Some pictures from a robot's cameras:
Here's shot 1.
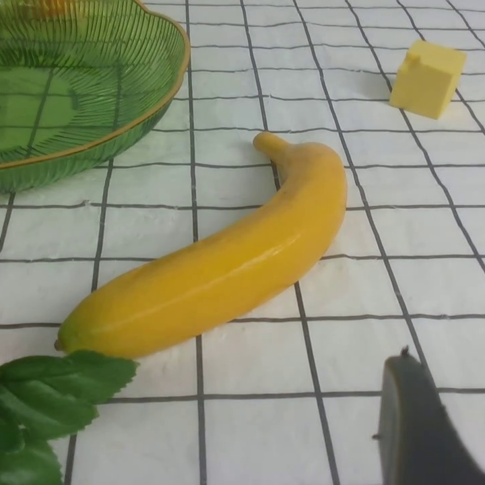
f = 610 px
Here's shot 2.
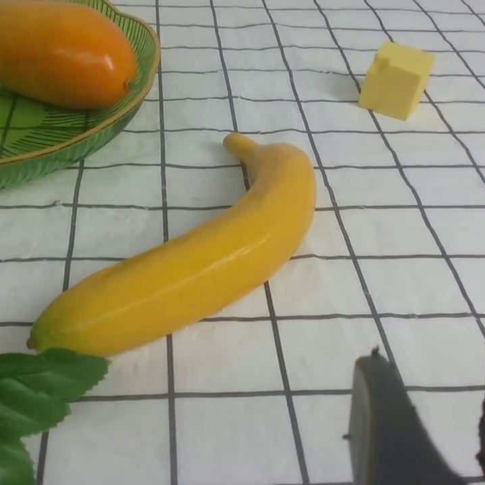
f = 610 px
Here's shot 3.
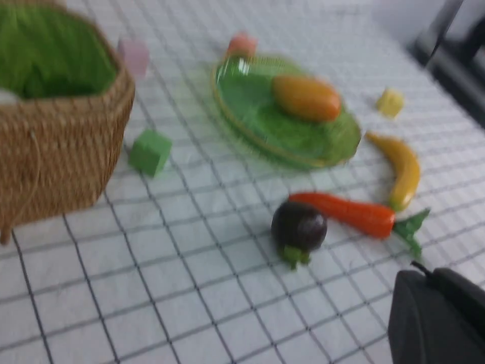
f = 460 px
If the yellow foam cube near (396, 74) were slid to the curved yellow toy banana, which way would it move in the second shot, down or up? Down.
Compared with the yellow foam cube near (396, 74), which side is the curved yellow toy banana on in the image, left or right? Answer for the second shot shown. Left.
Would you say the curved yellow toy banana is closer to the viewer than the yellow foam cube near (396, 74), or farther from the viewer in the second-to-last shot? Closer.
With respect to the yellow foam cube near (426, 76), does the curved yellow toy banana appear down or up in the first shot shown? Down.
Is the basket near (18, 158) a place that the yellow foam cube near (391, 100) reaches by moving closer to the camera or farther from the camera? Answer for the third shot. Closer.
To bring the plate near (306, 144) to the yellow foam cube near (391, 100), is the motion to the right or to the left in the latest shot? Right.
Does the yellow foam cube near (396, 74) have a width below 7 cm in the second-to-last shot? Yes.
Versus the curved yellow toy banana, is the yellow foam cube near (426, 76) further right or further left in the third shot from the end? Right.
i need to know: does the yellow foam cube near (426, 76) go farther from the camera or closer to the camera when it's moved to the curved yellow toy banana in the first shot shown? Closer.
